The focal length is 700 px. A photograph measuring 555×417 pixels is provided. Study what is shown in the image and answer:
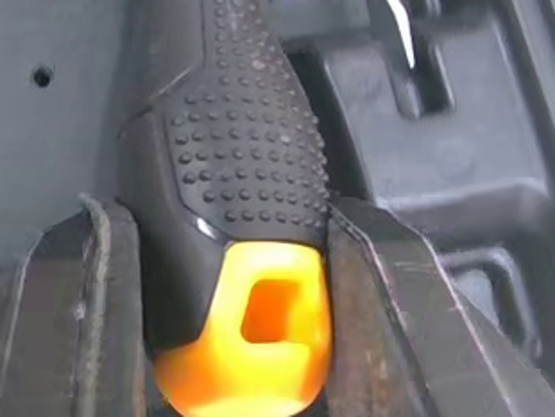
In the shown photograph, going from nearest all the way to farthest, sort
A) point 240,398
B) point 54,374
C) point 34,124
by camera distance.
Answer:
point 54,374 < point 240,398 < point 34,124

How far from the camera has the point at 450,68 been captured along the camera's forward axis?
12.1 cm

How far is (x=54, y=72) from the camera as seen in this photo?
0.111 meters

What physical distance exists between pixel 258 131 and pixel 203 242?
1.6cm

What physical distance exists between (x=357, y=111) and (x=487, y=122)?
2.1cm

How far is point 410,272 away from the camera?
0.250 feet

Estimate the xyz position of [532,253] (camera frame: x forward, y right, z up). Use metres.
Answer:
(0.126, 0.042, -0.007)

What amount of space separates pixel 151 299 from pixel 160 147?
0.018 m

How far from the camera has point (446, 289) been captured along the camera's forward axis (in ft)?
0.246

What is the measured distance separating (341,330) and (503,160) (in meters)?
0.050

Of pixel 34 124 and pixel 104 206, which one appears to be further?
pixel 34 124

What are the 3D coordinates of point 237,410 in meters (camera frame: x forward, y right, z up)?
(0.083, -0.005, -0.023)

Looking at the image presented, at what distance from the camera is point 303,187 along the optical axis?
0.286 ft

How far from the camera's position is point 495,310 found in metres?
0.129

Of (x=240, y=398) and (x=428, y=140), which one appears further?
(x=428, y=140)

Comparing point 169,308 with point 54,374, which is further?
point 169,308

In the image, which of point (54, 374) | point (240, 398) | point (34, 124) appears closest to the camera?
point (54, 374)

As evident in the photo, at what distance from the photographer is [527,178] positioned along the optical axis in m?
0.119

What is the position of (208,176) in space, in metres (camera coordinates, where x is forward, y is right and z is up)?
(0.082, -0.008, 0.004)

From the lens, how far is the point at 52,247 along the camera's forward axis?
0.075 metres

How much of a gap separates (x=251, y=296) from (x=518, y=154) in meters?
0.059

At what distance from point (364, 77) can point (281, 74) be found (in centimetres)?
3.0

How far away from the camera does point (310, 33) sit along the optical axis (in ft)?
0.442
